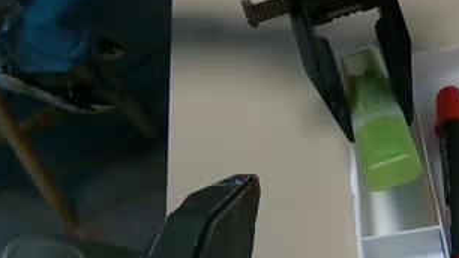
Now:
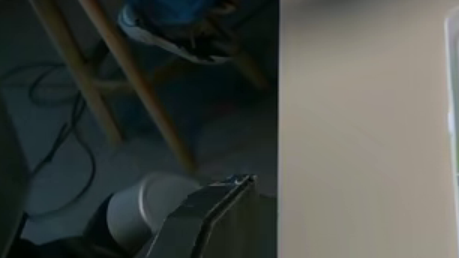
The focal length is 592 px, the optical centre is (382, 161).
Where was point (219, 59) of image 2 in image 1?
[102, 107]
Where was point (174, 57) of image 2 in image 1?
[53, 105]
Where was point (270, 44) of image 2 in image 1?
[161, 92]
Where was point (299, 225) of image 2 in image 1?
out of view
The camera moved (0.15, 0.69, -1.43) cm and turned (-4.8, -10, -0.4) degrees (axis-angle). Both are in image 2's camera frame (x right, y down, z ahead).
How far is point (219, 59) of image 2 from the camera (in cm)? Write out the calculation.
In image 1: (102, 107)
Lens distortion: small
Without the rotation = (102, 107) rotated by (4.8, 10, 0.4) degrees = (218, 60)
Shift in x = 218 - 219 = -1 px, too small to triangulate
Estimated depth ≈ 146.5 cm
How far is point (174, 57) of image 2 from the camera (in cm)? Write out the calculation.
In image 1: (53, 105)
Lens distortion: small
Without the rotation = (53, 105) rotated by (4.8, 10, 0.4) degrees = (175, 59)
Shift in y = 59 - 57 = 2 px, too small to triangulate
Estimated depth ≈ 149.9 cm
